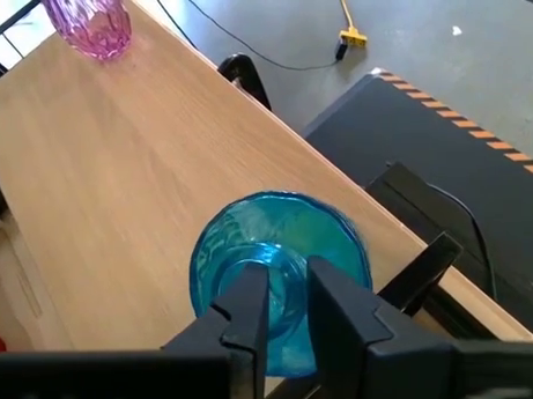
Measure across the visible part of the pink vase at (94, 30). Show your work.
Real span ~ 5.9 cm
Opposite edges: (57, 30), (131, 30)
Span in the image = 131 - 57 = 74 px
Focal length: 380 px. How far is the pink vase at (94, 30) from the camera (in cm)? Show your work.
Distance = focal length * real span / span in the image = 380 * 5.9 / 74 = 30.3 cm
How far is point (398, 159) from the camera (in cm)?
124.6
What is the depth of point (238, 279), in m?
0.088
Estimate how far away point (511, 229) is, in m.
1.063
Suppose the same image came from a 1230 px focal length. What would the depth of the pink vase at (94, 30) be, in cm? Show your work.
Distance = focal length * real span / span in the image = 1230 * 5.9 / 74 = 98.1 cm
